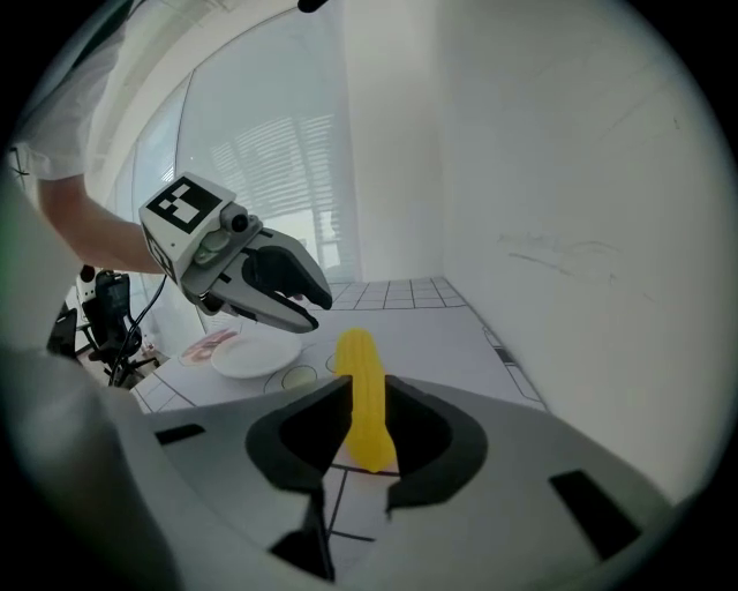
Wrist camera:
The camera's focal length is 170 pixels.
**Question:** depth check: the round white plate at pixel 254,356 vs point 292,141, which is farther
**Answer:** Of the round white plate at pixel 254,356 and point 292,141, the one with the larger depth is point 292,141.

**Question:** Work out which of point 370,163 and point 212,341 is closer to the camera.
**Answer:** Of point 370,163 and point 212,341, the shallower in depth is point 212,341.

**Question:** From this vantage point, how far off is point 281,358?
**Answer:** From where the picture was taken, point 281,358 is about 8.8in away.

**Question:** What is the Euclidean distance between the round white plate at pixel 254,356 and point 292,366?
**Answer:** The round white plate at pixel 254,356 and point 292,366 are 2.8in apart.

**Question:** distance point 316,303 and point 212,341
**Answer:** Straight-line distance, point 316,303 to point 212,341: 12.1in.

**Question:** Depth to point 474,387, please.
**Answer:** The depth at point 474,387 is 6.3in.

